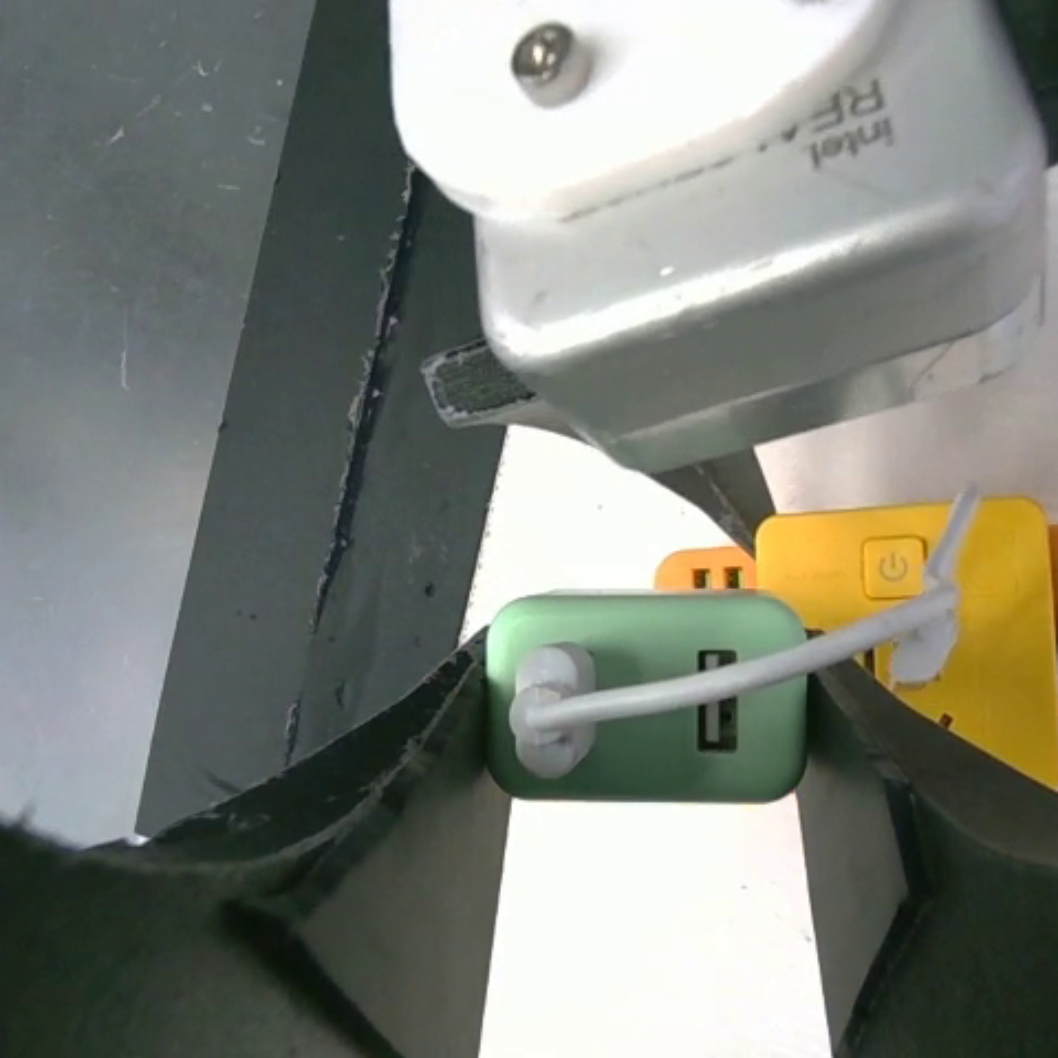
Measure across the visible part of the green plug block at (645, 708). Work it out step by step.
Real span ≈ 2.6 cm
Edge pixels: (645, 594), (645, 801)
Span in the image = 801 - 594 = 207 px
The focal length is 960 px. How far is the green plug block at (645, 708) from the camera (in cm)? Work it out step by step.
Distance = focal length × real span / span in the image = 960 × 2.6 / 207 = 12.1 cm
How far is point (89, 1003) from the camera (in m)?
0.043
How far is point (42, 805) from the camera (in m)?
0.400
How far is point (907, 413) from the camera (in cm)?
28.1
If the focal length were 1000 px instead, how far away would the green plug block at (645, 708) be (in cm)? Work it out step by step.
Distance = focal length × real span / span in the image = 1000 × 2.6 / 207 = 12.6 cm
